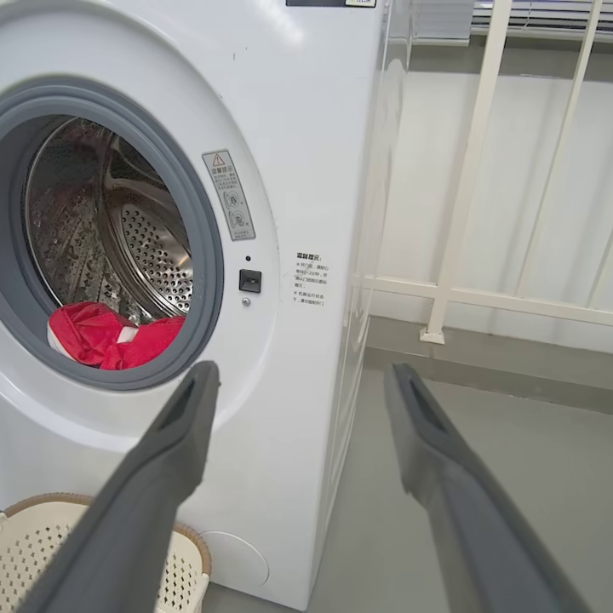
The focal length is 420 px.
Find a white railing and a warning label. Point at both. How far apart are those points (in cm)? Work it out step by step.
White railing: pixel (442, 292), depth ≈ 123.3 cm
Warning label: pixel (218, 160), depth ≈ 36.7 cm
Difference across the image ≈ 52.0 cm
Depth difference = 123.3 − 36.7 = 86.6 cm
Total distance = √(difference across the image² + depth difference²) = √(52.0² + 86.6²) = 101.0 cm
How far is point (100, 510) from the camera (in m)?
0.067
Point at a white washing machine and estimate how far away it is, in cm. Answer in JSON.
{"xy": [173, 146], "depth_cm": 37.8}
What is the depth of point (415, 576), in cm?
62.5
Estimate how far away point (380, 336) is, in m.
1.259
